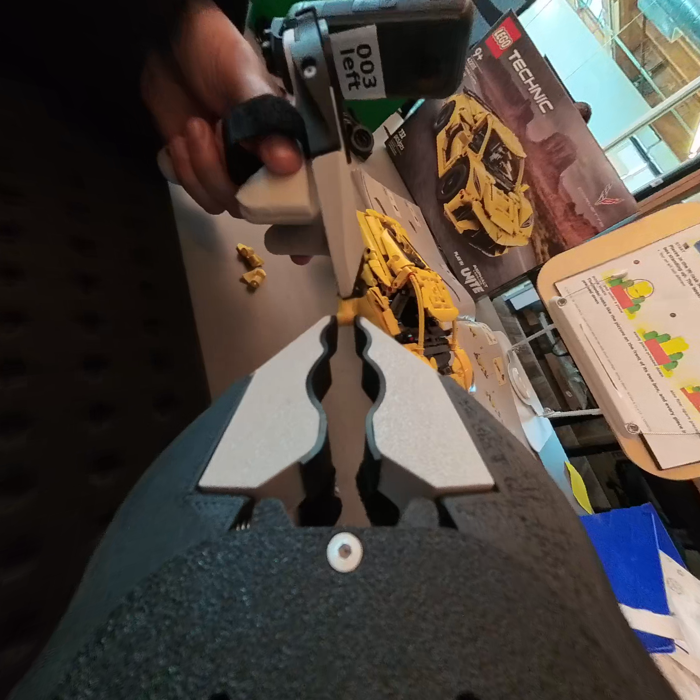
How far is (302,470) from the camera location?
0.068m

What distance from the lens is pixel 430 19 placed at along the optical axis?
160 mm

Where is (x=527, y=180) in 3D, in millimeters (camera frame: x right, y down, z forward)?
(295, -282, 489)

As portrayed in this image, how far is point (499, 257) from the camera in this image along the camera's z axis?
0.532 m

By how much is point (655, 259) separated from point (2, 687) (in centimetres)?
66.5

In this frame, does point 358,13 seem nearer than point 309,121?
No

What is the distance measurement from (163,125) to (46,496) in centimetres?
20.0

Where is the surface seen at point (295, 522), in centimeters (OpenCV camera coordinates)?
(-3.3, 10.6, 18.0)

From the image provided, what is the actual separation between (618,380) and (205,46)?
1.811 ft

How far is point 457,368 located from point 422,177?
44.8 centimetres

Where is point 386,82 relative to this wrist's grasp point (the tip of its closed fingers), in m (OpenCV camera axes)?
(0.024, -0.159, 0.039)

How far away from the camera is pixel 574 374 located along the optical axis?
3497 millimetres

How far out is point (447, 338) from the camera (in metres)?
0.364

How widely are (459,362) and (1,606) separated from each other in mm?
338

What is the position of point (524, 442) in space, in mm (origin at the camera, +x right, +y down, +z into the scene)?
(282, 149, 475)

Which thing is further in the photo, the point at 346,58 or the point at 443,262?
the point at 443,262

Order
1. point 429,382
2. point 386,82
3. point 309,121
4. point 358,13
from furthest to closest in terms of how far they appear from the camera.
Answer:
point 386,82, point 358,13, point 309,121, point 429,382

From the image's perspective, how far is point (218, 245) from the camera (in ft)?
0.744

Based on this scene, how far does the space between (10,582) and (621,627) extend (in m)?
0.159

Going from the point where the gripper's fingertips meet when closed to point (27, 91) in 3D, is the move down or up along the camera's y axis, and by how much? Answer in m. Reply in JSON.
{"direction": "up", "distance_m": 0.123}

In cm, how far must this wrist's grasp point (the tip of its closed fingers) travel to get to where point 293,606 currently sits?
12.1

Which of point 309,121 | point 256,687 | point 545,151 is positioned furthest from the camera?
point 545,151

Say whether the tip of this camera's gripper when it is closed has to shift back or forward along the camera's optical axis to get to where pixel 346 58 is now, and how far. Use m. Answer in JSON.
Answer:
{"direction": "forward", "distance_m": 0.031}

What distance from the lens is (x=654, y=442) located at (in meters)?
0.385

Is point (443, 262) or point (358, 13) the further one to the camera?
point (443, 262)

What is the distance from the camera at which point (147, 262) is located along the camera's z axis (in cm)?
16.4

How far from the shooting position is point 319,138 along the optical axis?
0.441ft
